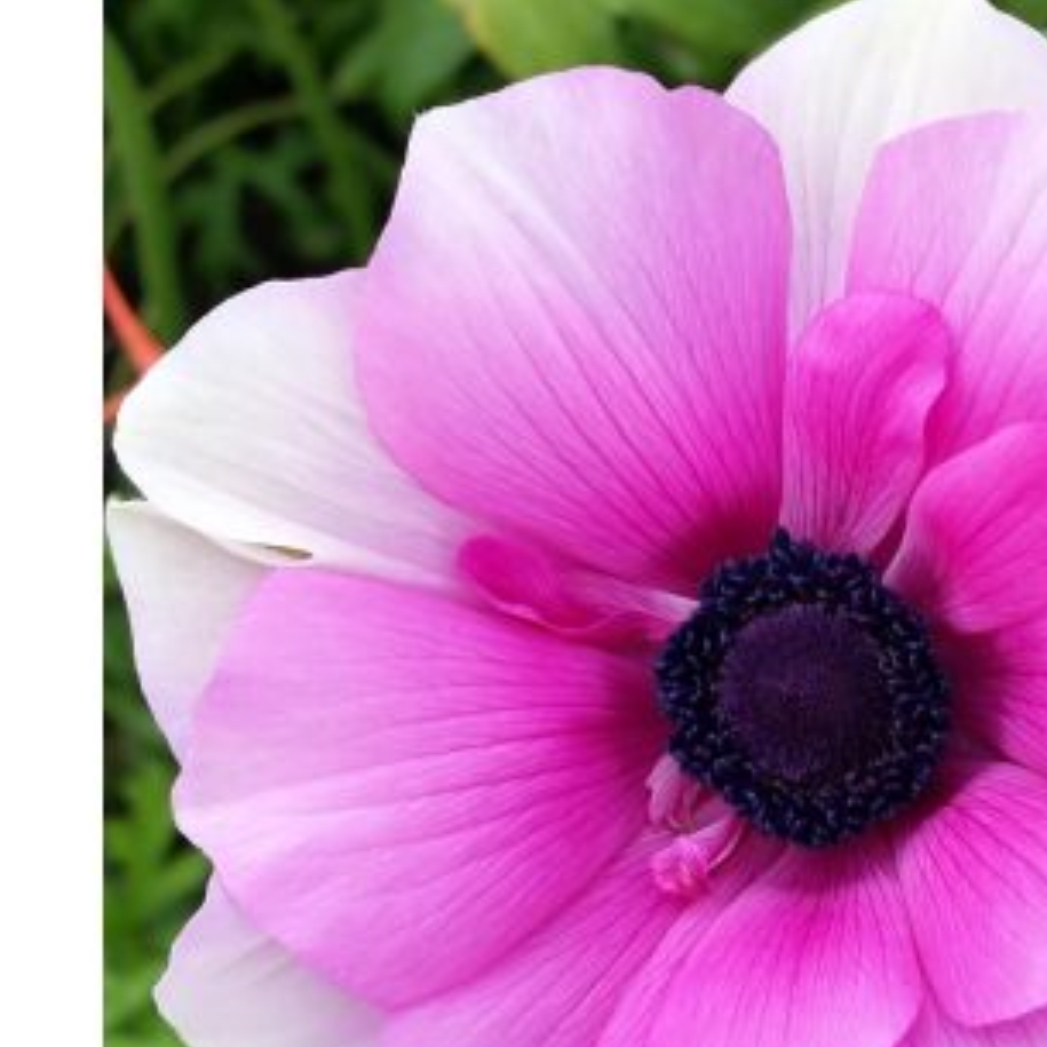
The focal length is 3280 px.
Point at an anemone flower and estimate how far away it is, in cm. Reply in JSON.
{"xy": [780, 684], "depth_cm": 21.6}
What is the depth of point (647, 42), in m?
0.278
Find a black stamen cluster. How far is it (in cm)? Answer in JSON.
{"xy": [804, 695], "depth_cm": 21.6}
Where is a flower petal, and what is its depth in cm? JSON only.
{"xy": [592, 317], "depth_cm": 21.0}
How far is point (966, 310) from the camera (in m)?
0.204
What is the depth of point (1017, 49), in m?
0.206
